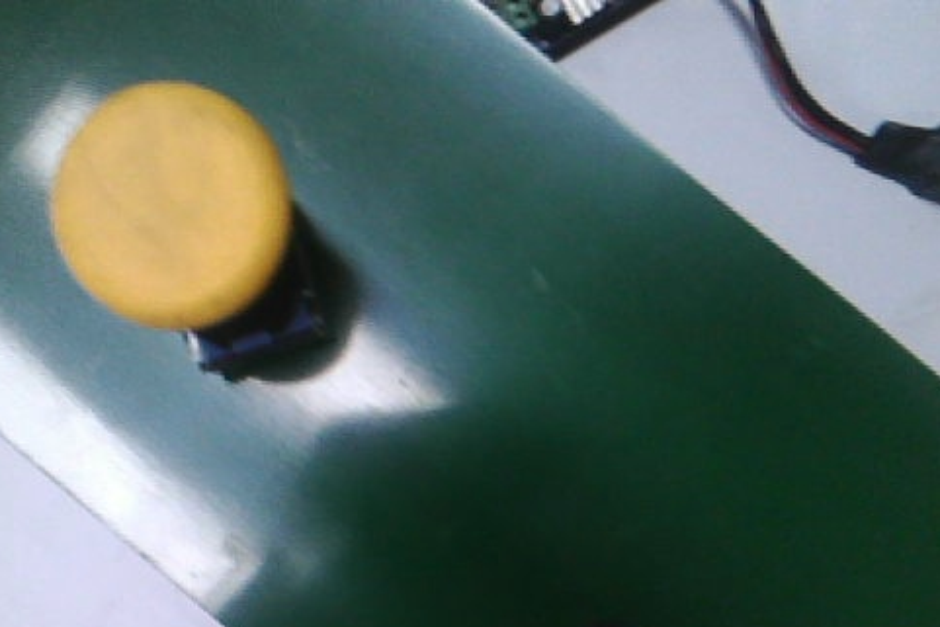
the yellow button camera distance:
14.5 cm.
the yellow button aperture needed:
3.6 cm.
